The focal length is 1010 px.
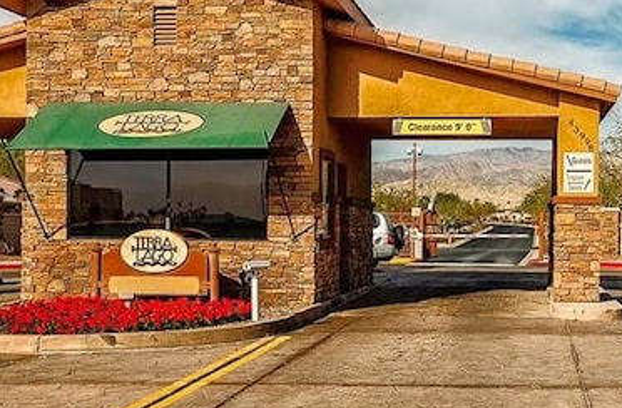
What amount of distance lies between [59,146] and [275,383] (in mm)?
6971

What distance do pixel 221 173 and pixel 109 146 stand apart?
228cm

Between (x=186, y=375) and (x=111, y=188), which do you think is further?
(x=111, y=188)

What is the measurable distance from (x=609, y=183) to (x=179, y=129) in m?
45.0

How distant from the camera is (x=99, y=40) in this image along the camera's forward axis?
681 inches

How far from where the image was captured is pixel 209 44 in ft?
56.4

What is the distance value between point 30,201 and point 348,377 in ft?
28.7

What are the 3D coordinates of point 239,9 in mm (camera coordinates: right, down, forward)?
(-1211, -3307, 17145)

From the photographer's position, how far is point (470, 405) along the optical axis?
29.7ft

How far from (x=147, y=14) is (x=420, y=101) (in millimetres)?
4979

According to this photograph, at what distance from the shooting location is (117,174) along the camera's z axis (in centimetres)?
1743

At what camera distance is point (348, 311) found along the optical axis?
1781 centimetres

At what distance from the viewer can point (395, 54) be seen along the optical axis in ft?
59.2

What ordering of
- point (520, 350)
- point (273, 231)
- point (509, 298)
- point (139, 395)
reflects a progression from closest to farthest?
point (139, 395)
point (520, 350)
point (273, 231)
point (509, 298)

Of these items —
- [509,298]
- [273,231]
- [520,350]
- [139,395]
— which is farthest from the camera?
[509,298]

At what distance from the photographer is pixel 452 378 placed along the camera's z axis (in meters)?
10.5

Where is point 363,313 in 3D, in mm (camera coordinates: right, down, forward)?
(908, 1900, 17519)

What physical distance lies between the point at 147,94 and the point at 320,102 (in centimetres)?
299

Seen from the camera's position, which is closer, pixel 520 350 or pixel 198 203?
pixel 520 350

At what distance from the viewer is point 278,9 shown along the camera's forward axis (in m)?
17.1

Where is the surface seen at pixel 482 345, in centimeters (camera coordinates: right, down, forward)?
(223, 184, 1327)

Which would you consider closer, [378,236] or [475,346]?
[475,346]

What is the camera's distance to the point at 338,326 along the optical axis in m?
15.4
